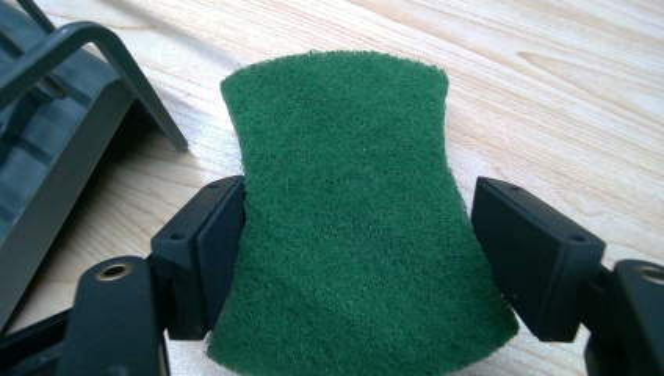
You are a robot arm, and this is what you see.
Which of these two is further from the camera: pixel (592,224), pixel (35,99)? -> pixel (592,224)
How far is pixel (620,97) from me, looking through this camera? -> 0.147 m
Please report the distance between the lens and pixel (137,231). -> 0.116 m
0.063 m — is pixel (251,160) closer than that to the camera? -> no
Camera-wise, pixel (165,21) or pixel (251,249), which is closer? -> pixel (251,249)
